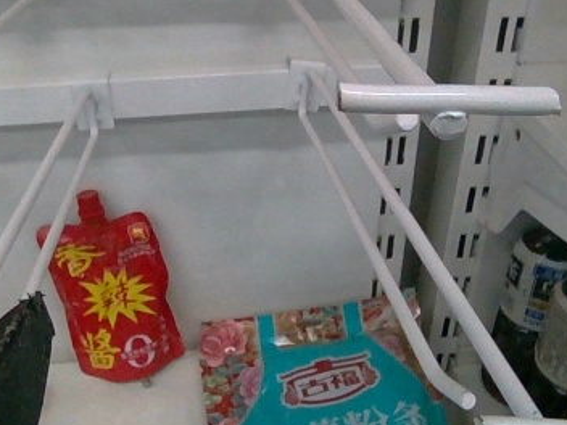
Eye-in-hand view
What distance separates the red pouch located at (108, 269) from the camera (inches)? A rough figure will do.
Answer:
21 inches
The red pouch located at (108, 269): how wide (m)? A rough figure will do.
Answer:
0.09 metres
